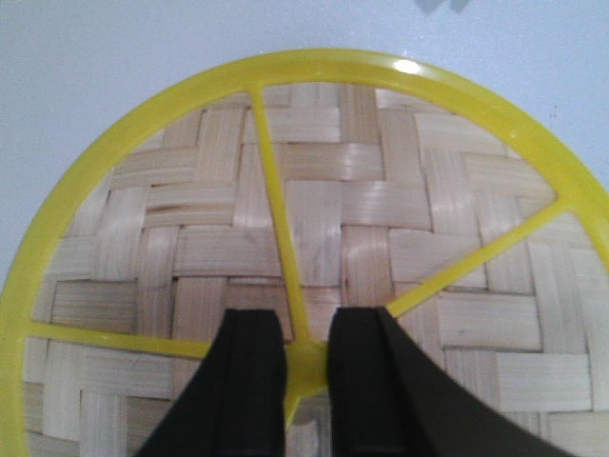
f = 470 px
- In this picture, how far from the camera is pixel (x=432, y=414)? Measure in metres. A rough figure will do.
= 0.07
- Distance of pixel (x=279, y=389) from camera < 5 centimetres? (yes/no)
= No.
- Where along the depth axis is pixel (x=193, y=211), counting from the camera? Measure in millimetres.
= 149
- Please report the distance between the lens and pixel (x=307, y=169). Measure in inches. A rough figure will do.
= 6
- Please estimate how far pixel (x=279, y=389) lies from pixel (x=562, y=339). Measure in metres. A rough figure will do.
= 0.09
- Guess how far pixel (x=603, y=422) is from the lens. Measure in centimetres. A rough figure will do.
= 13
